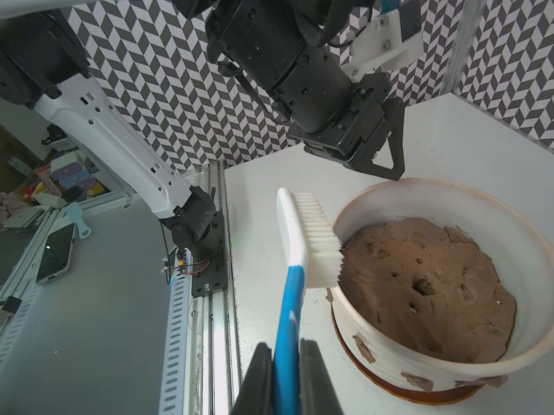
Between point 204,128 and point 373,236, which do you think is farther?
point 204,128

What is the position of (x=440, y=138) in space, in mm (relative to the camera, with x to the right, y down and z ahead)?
(384, -152, 574)

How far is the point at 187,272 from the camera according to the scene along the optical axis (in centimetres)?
45.3

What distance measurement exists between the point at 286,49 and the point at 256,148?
51.9cm

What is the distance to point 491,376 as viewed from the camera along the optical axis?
18.4cm

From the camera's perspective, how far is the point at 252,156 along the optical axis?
0.698 metres

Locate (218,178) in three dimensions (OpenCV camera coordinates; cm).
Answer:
(-15.7, -7.1, 61.9)

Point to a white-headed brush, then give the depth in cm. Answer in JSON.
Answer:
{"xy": [304, 229], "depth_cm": 13.5}

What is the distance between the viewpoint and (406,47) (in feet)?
0.672

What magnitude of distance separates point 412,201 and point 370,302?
0.134 m

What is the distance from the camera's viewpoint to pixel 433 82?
69.6cm

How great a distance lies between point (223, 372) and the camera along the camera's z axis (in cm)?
33.9

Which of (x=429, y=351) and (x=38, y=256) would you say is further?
(x=38, y=256)

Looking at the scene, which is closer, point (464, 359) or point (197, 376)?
point (464, 359)

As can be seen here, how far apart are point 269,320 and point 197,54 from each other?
1.740 ft

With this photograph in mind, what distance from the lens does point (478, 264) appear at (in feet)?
0.859

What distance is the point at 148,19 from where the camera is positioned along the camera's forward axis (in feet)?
1.502

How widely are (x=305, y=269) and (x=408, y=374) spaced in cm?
17.7
